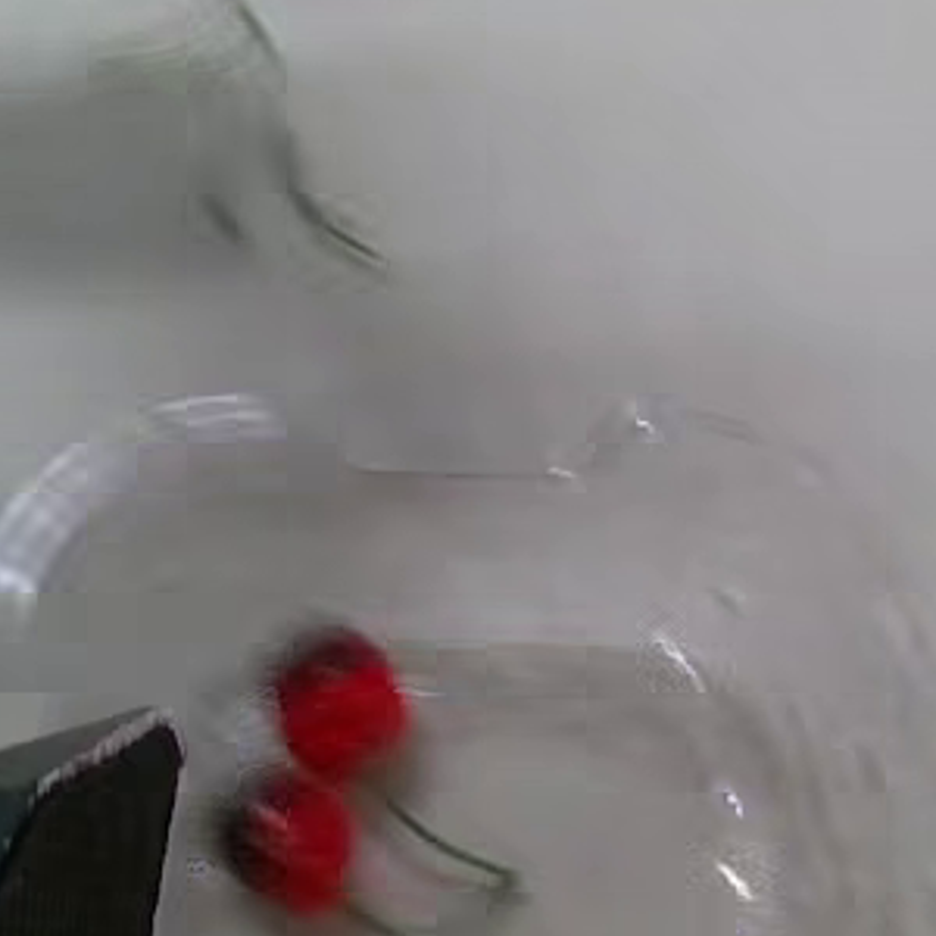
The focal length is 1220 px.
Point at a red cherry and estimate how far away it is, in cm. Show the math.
Position in the image: (344, 719)
Opposite edges: (312, 638), (364, 769)
Apparent size = √((364 - 312)² + (769 - 638)²) = 141 px
Real size ≈ 3.0 cm
Depth = focal length · real size / apparent size = 1220 · 3.0 / 141 = 26.0 cm
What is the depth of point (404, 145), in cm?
32.4
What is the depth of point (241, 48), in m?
0.34
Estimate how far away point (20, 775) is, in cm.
7.8
